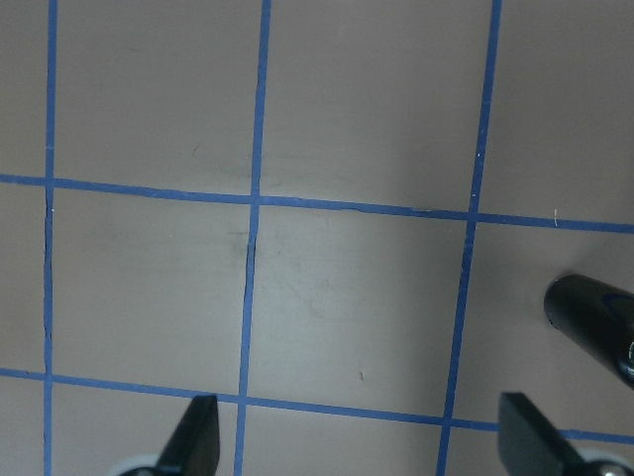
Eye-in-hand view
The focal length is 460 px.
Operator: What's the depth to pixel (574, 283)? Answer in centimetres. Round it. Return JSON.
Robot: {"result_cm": 48}
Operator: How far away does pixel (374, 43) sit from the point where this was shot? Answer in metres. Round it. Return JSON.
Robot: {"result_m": 0.49}
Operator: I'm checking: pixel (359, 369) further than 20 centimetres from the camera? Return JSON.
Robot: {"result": true}
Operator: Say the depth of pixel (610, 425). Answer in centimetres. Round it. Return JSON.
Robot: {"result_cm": 52}
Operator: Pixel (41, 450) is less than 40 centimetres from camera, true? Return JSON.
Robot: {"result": false}
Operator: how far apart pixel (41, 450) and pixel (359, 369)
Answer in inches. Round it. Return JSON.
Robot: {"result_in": 16}
